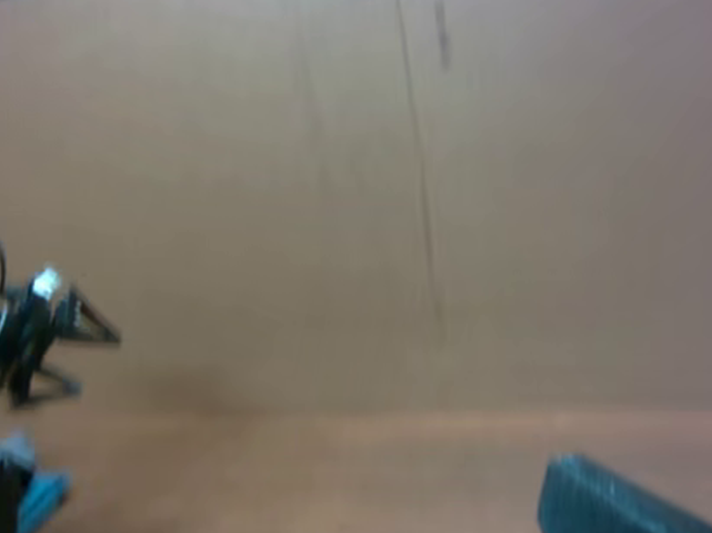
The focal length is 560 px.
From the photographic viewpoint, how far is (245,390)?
0.945 meters

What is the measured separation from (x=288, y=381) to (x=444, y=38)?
0.559 metres

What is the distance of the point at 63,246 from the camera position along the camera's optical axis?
3.076 feet

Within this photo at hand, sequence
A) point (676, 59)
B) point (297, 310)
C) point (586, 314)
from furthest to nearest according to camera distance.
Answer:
point (297, 310), point (586, 314), point (676, 59)

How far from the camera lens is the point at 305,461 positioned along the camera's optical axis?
0.798 m

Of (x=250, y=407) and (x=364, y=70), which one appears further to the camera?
(x=250, y=407)

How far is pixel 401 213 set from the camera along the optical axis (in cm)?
80.1

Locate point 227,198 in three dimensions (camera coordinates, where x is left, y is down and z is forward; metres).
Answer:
(0.197, -0.105, 0.844)

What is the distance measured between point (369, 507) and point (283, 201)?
0.435 meters

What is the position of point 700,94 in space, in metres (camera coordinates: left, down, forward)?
(-0.385, -0.195, 0.693)

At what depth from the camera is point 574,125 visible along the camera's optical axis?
0.726 meters

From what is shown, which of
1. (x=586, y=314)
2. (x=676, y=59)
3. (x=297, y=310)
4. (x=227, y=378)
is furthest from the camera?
(x=227, y=378)

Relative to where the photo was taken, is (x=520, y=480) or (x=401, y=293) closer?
(x=520, y=480)

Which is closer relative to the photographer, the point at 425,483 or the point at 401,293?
the point at 425,483

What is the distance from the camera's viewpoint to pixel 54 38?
82.2cm

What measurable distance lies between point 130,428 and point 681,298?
883 mm

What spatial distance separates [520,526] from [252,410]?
1.595ft

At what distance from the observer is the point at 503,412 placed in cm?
83.6

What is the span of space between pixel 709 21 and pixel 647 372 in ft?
1.402

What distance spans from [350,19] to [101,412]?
2.750ft

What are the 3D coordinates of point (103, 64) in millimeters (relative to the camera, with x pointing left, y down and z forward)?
(387, -310, 819)

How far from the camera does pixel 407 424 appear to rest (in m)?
0.844

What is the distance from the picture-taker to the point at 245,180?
0.829 metres
